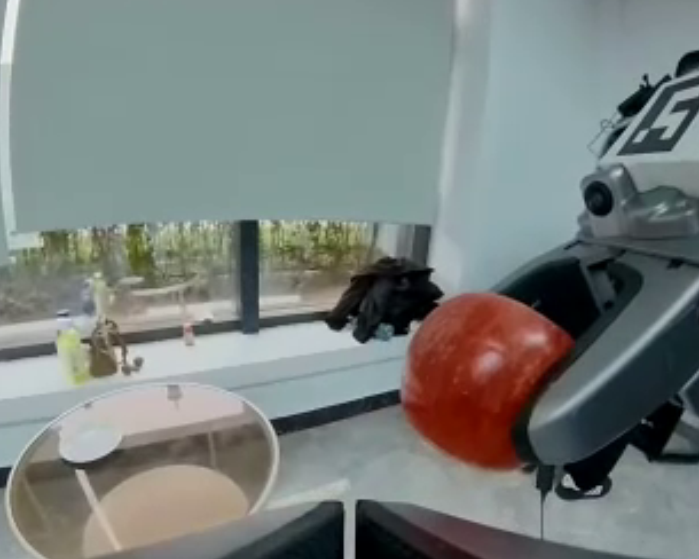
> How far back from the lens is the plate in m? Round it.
0.7
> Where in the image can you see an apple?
Apple not found.
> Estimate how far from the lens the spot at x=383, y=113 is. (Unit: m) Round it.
1.6
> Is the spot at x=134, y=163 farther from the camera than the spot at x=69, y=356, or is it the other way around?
spot at x=134, y=163
